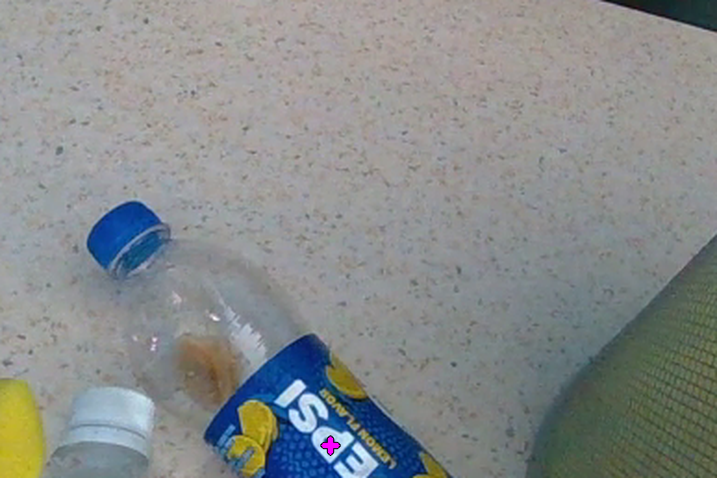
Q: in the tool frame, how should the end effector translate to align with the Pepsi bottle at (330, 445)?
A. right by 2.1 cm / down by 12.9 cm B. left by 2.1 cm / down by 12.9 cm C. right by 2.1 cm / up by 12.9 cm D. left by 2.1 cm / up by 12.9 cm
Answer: B
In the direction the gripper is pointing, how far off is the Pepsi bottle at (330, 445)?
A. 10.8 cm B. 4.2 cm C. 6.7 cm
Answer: A
